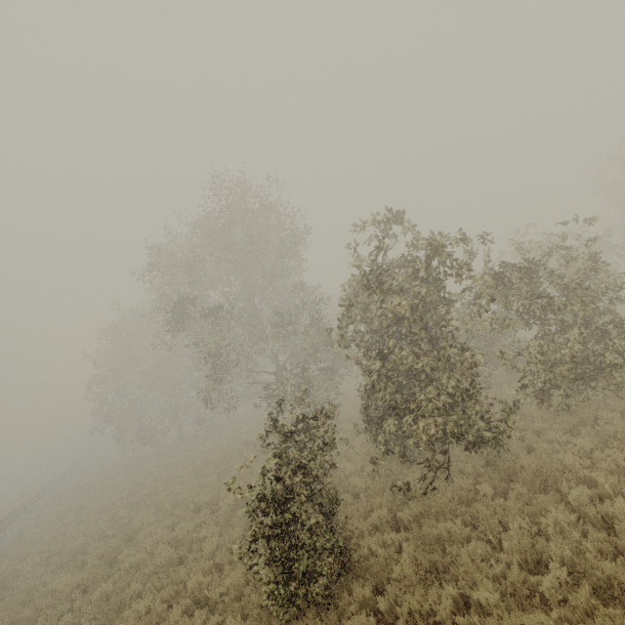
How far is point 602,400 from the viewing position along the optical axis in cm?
981

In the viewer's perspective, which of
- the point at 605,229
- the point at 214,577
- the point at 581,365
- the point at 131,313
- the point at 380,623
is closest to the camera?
the point at 380,623

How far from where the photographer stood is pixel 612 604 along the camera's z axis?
14.9 ft

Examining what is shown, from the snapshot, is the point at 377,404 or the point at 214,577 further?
the point at 377,404

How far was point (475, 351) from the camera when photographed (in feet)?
22.0

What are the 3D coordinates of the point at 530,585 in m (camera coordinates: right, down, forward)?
(3.61, 4.52, 5.18)

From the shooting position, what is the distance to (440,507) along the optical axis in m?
7.72

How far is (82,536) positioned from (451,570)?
62.0 feet

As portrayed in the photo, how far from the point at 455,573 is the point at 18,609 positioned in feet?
47.4

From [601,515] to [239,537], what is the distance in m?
9.45

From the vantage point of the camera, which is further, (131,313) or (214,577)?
(131,313)

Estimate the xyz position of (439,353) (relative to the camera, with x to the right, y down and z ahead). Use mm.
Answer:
(3076, 978, 7543)

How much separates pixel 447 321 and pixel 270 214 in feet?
50.0

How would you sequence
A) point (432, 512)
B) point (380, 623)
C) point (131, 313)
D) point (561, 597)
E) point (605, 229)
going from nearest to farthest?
point (561, 597) → point (380, 623) → point (432, 512) → point (605, 229) → point (131, 313)

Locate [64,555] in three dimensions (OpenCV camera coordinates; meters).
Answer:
(-10.43, 10.23, 13.17)

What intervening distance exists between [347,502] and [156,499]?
12.3 m

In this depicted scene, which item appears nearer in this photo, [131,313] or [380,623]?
[380,623]

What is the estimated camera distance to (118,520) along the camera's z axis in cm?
1625

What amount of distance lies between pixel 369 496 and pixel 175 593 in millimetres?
5753

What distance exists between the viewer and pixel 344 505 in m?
9.17

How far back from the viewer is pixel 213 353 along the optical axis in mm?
17703

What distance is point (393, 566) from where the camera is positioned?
6.17 m
